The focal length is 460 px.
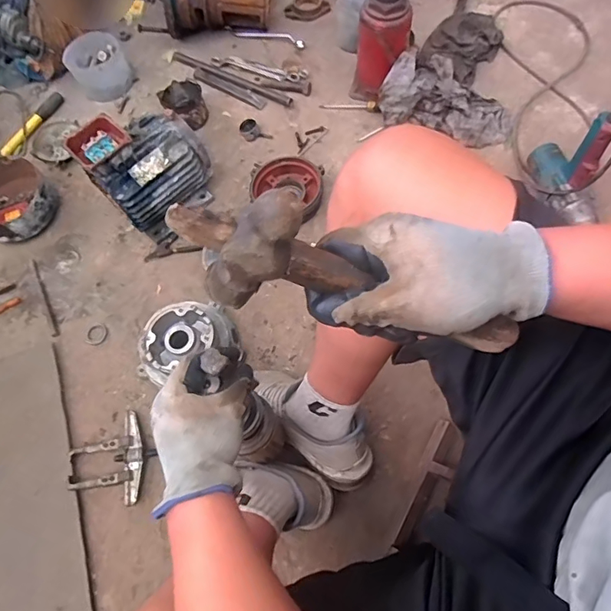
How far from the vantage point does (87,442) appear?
879 mm

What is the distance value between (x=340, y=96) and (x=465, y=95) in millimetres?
314

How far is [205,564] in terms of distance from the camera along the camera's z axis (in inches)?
13.15

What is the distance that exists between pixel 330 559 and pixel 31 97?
142.1cm

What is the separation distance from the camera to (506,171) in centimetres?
108.0

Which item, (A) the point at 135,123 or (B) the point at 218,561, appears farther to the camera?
(A) the point at 135,123

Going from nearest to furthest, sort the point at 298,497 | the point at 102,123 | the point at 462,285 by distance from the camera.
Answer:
the point at 462,285
the point at 298,497
the point at 102,123

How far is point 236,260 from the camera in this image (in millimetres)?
286

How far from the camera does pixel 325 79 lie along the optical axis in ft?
4.07

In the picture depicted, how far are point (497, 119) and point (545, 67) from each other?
25.3 centimetres

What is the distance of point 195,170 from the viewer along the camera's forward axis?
1.01m

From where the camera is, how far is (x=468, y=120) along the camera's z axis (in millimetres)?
1113

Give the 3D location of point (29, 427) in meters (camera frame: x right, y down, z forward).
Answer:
(-0.542, 0.239, 0.900)

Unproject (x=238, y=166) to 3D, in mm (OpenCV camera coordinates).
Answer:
(-166, -343, 1135)

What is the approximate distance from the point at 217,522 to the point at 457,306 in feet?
0.81

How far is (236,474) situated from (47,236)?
94.3cm

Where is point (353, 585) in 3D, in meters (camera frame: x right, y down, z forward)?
(0.044, 0.259, 0.425)

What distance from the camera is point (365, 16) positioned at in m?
1.01

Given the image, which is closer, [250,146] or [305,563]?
[305,563]

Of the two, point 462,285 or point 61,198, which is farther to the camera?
point 61,198

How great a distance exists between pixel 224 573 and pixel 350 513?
50.4 cm

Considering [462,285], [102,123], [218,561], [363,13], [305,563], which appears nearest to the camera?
[462,285]

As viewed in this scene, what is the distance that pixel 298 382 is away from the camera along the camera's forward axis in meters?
0.75
